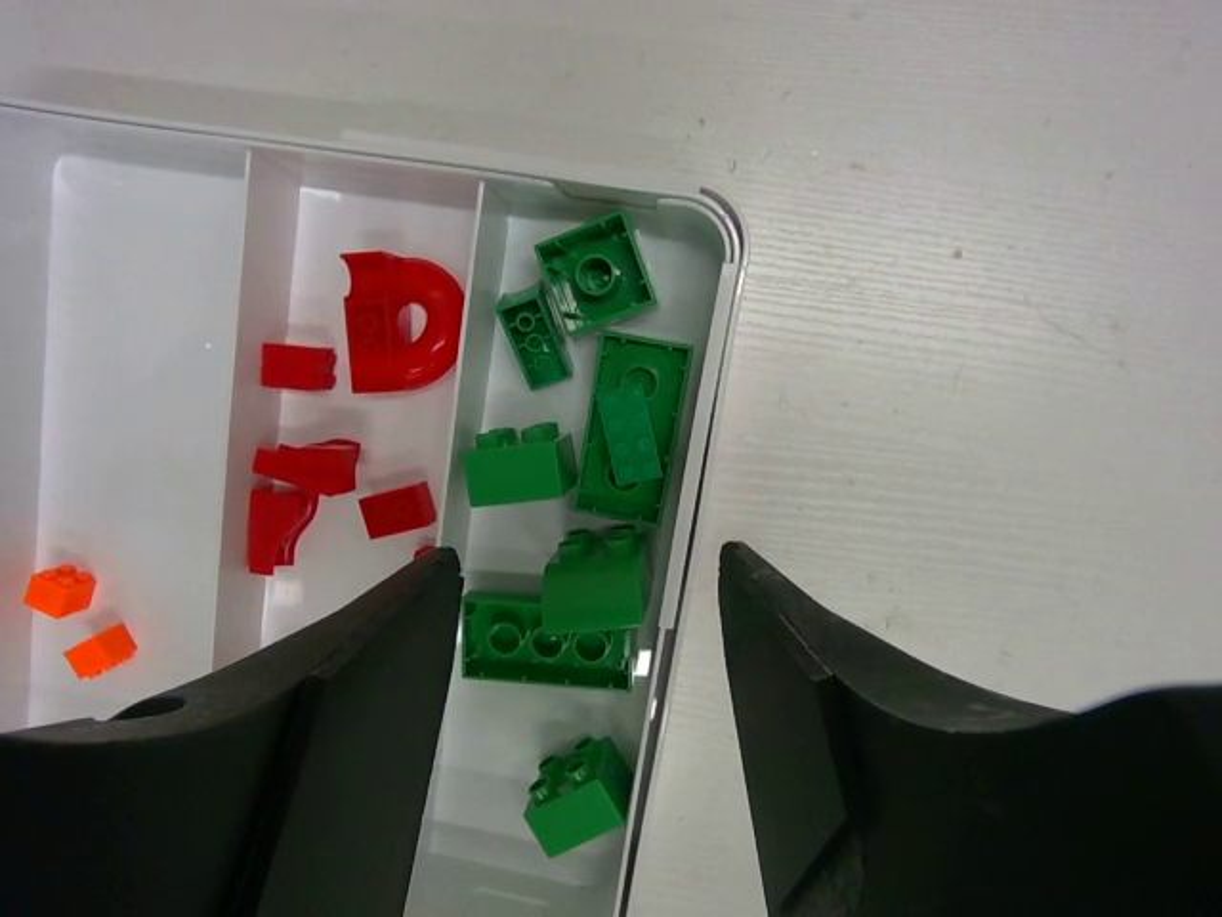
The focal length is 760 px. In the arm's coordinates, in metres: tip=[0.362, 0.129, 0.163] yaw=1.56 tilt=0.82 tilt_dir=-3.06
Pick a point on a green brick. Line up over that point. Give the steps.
Green brick: pixel (531, 469)
Going straight down, the gripper lands at: (631, 499)
Error right in the picture ≈ -0.031 m
Error up in the picture ≈ 0.012 m
Picture right, in the arm's axes = (cos(yaw), sin(yaw)) = (cos(1.56), sin(1.56)) = (0.011, 1.000)
Picture up, in the arm's axes = (-sin(yaw), cos(yaw)) = (-1.000, 0.011)
Move = error right * picture right + error up * picture up = -0.031 * (0.011, 1.000) + 0.012 * (-1.000, 0.011) = (-0.012, -0.031) m
Target = tip + move = (0.362, 0.129) + (-0.012, -0.031) = (0.350, 0.098) m
Length of the move = sqrt((-0.012)^2 + (-0.031)^2) = 0.033 m
Lined up to begin with (within 0.02 m)? 0.033 >= 0.02, so no
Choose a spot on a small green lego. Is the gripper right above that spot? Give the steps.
Small green lego: pixel (596, 577)
Going straight down, the gripper lands at: (631, 499)
Error right in the picture ≈ -0.010 m
Error up in the picture ≈ -0.023 m
Picture right, in the arm's axes = (cos(yaw), sin(yaw)) = (cos(1.56), sin(1.56)) = (0.011, 1.000)
Picture up, in the arm's axes = (-sin(yaw), cos(yaw)) = (-1.000, 0.011)
Move = error right * picture right + error up * picture up = -0.010 * (0.011, 1.000) + (-0.023) * (-1.000, 0.011) = (0.023, -0.010) m
Target = tip + move = (0.362, 0.129) + (0.023, -0.010) = (0.385, 0.119) m
Length of the move = sqrt(0.023^2 + (-0.010)^2) = 0.025 m
Lined up (within 0.02 m)? 0.025 >= 0.02, so no
